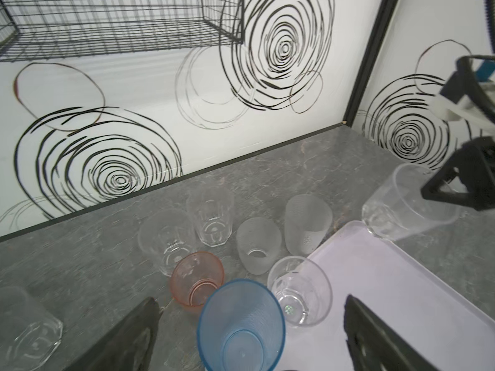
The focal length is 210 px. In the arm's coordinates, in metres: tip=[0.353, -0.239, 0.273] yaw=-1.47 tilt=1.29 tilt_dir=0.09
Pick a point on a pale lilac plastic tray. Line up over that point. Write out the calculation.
Pale lilac plastic tray: at (445, 327)
Going straight down, the gripper lands: below the picture
Error right in the picture ≈ 0.305 m
Error up in the picture ≈ 0.060 m
Picture right, in the arm's axes = (cos(yaw), sin(yaw)) = (cos(-1.47), sin(-1.47)) = (0.101, -0.995)
Picture up, in the arm's axes = (-sin(yaw), cos(yaw)) = (0.995, 0.101)
Move = error right × picture right + error up × picture up = 0.305 × (0.101, -0.995) + 0.060 × (0.995, 0.101) = (0.091, -0.297) m
New position = tip + move = (0.353, -0.239) + (0.091, -0.297) = (0.444, -0.536) m
Distance to move = √(0.091² + (-0.297)²) = 0.311 m
Lined up before the move (within 0.02 m)? 0.311 ≥ 0.02, so no
